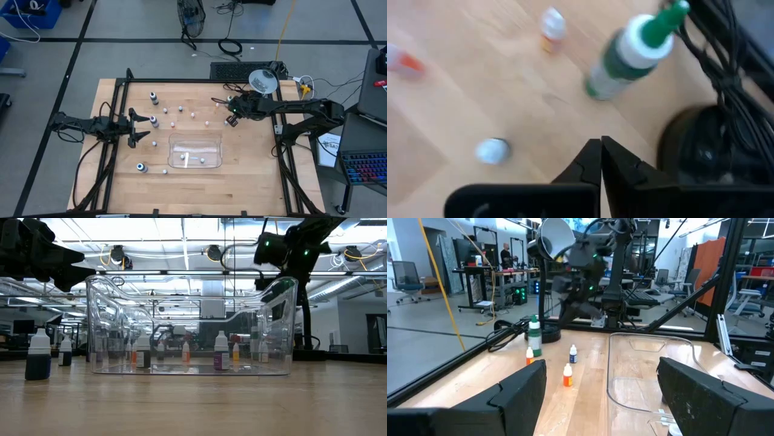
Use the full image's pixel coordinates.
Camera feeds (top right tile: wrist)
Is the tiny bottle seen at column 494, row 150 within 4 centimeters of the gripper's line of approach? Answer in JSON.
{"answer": false}
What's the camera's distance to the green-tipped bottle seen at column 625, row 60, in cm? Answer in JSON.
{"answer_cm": 12.1}
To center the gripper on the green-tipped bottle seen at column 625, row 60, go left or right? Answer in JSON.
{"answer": "right"}
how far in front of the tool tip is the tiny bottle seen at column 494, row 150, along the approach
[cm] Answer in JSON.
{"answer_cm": 1.6}
